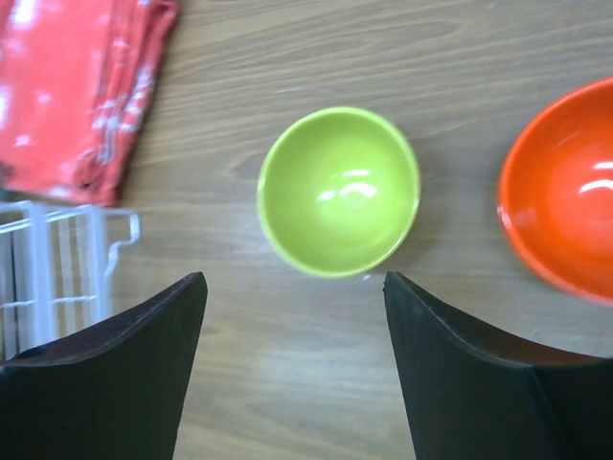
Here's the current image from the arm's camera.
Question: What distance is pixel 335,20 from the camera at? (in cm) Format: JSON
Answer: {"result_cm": 31.0}

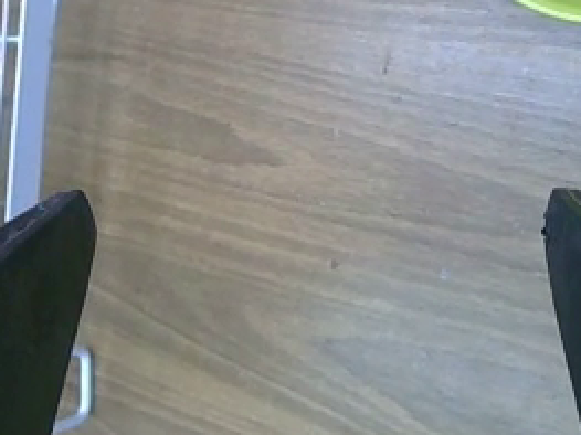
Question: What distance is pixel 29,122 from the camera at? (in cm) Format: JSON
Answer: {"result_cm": 35.9}

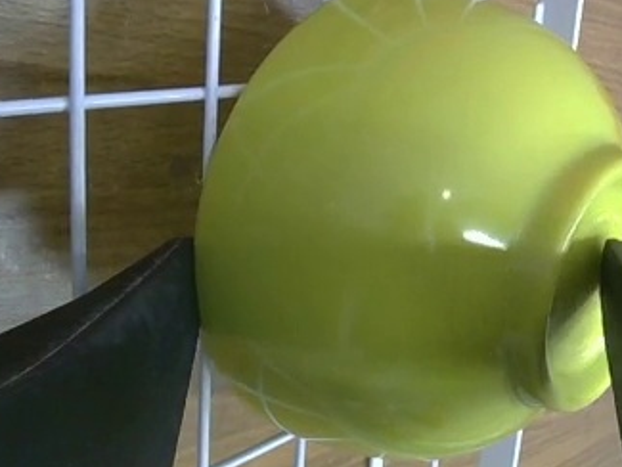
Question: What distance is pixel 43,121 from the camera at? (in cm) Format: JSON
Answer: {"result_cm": 17.4}

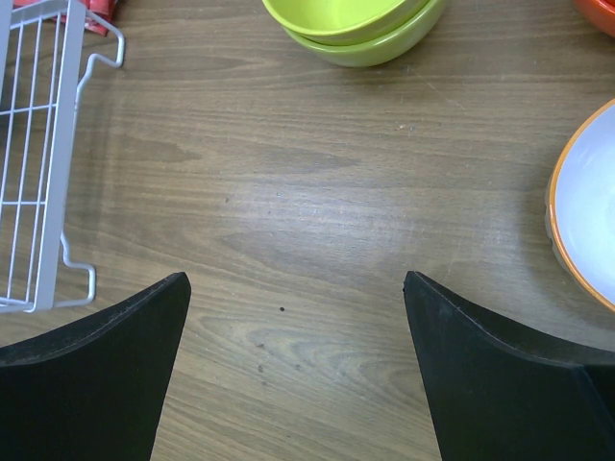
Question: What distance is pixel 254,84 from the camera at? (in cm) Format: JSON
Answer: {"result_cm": 29.8}

